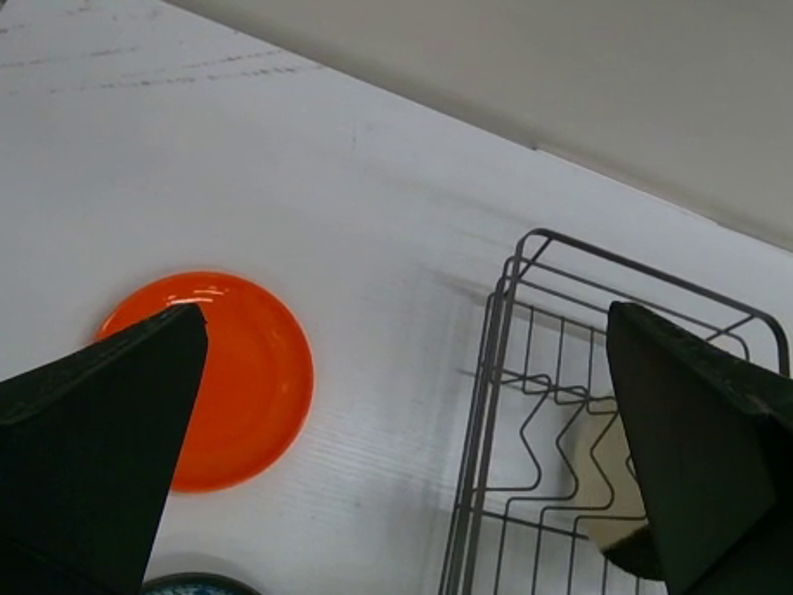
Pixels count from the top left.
Picture-wise, is the plate at pixel column 258, row 372 up or down from the rack at pixel column 528, row 583?
Answer:
up
Is the claw currently positioned left of the plate at pixel column 258, row 372? Return a boolean.
Answer:
false
As seen in the picture, which way should the gripper move horizontally to make room between itself and the rack at pixel column 528, row 583?
Answer:
left
